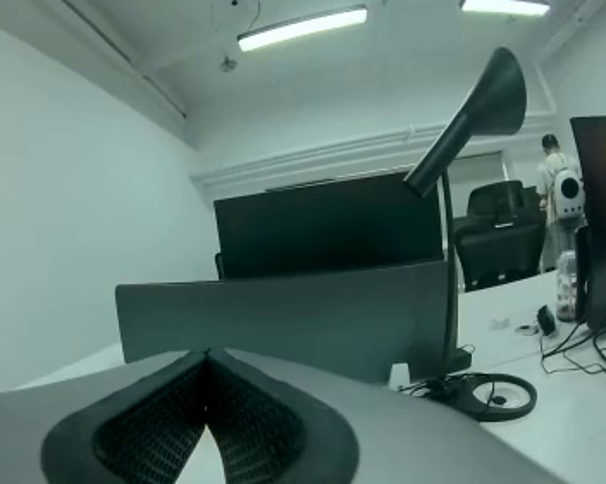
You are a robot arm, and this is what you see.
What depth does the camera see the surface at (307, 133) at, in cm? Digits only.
336.0
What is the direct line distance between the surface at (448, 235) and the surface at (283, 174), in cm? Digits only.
324.3
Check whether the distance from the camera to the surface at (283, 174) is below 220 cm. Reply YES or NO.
NO
